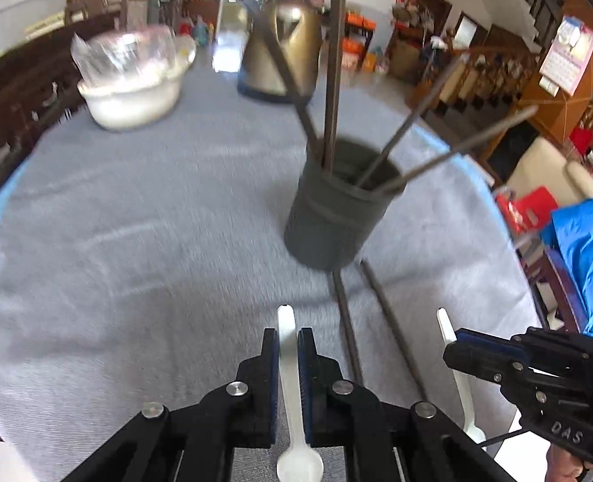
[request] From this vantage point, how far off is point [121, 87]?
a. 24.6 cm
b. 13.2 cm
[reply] a.
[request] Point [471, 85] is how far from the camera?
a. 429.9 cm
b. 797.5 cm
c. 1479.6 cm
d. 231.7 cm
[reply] d.
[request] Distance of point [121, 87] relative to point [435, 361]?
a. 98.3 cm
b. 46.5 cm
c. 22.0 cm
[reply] b.
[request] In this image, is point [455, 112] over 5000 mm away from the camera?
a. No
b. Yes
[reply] a.
